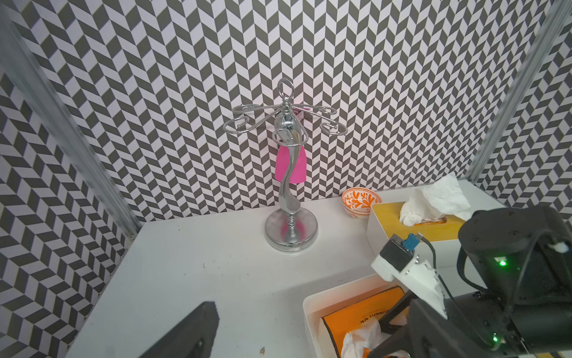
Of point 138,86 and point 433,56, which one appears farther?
point 433,56

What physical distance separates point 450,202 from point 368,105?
0.306 m

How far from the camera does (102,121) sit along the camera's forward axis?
434mm

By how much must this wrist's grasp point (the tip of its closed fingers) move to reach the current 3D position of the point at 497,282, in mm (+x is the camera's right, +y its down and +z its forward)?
(178, 26, 88)

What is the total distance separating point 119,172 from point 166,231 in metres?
0.180

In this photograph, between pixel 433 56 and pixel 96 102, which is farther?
pixel 433 56

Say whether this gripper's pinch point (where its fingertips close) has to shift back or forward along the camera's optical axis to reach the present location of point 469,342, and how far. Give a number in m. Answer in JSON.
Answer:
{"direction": "back", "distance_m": 0.029}

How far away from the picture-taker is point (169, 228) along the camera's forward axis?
1.864 ft

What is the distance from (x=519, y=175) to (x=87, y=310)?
125.8cm

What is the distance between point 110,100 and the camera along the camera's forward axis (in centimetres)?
41.9

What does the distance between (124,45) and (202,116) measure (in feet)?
0.543

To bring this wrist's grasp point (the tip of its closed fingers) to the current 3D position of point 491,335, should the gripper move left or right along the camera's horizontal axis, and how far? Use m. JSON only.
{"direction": "right", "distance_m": 0.176}

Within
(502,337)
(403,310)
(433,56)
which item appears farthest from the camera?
(433,56)

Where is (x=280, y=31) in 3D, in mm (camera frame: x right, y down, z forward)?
(-48, -316, 419)

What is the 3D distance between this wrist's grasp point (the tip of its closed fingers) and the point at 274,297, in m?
0.362

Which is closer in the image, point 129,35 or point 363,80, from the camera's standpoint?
point 129,35

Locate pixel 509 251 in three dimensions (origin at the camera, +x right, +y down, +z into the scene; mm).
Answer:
(172, 45, 167)

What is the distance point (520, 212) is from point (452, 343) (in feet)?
0.596

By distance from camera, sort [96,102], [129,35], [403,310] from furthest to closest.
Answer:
[96,102] > [129,35] > [403,310]

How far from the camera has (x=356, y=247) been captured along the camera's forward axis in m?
0.519

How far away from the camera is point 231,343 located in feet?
1.168

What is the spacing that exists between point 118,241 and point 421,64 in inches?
36.27

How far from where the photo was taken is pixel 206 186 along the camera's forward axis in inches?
22.50

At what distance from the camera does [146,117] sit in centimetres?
45.0

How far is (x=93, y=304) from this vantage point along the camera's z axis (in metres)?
0.455

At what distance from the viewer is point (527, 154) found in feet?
2.107

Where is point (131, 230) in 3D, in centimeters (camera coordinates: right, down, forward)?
(-48.8, 10.0, 56.5)
